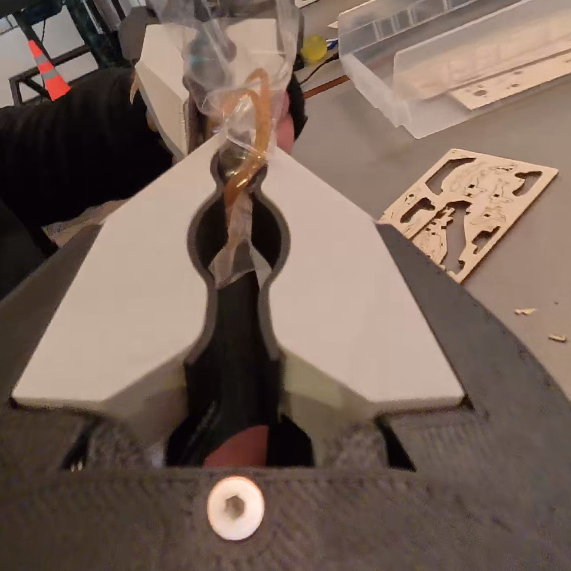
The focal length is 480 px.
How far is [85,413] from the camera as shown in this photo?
0.066m

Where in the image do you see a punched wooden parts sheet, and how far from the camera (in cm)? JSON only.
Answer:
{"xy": [472, 208], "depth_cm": 38.0}

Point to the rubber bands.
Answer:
[257, 104]

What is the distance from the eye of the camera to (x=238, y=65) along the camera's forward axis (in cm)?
12.3

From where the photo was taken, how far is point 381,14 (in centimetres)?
56.3

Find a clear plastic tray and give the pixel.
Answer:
(521, 12)

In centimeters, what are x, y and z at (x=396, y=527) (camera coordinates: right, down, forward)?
(1.0, 2.3, 5.6)

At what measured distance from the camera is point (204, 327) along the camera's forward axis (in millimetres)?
76

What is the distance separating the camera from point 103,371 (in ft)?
0.227

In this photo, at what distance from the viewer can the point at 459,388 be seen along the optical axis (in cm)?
7.3

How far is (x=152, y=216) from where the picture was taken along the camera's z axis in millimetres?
93

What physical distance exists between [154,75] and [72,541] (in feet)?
0.550

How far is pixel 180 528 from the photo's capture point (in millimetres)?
54

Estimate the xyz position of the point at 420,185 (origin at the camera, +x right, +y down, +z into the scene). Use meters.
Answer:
(0.115, -0.093, 0.417)
